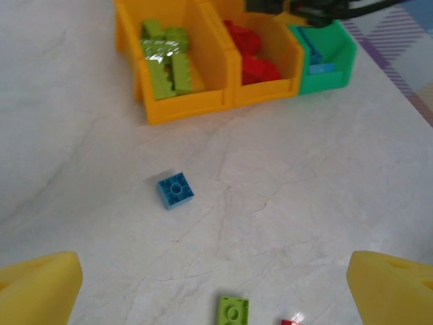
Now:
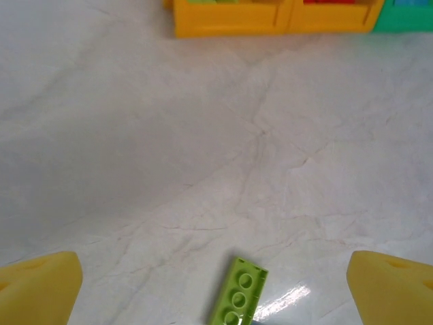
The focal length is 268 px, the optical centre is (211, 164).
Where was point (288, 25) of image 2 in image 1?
[233, 102]
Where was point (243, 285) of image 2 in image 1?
[232, 318]
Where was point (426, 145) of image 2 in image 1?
[358, 173]
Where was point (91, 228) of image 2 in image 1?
[100, 293]
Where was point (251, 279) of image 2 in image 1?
[237, 310]
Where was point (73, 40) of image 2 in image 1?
[66, 138]
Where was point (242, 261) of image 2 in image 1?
[226, 299]
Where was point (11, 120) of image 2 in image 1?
[22, 213]
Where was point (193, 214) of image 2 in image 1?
[182, 265]
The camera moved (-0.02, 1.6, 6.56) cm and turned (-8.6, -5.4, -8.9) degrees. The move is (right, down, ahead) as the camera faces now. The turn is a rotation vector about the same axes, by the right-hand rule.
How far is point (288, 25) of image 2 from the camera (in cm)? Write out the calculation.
In image 1: (233, 102)
Lens distortion: small
Corrected for the turn = (233, 102) rotated by (8.6, 5.4, 8.9) degrees = (274, 63)
Shift in y = 63 - 25 = 38 px
Pixels from centre = 63 - 164 = -101 px
Depth = (focal length * move down - pixels from centre * move ahead) / shift = (268 * 1.6 - (-101) * 6.56) / 38 = (428.8 - (-662.56)) / 38 = 1091.36 / 38 = 28.7 cm
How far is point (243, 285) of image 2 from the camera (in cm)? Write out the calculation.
In image 1: (232, 318)
Lens distortion: small
Corrected for the turn = (232, 318) rotated by (8.6, 5.4, 8.9) degrees = (236, 273)
Shift in y = 273 - 285 = -12 px
Pixels from centre = 273 - 164 = 109 px
Depth = (focal length * move down - pixels from centre * move ahead) / shift = (268 * 1.6 - 109 * 6.56) / (-12) = (428.8 - 715.04) / (-12) = -286.24 / (-12) = 23.9 cm
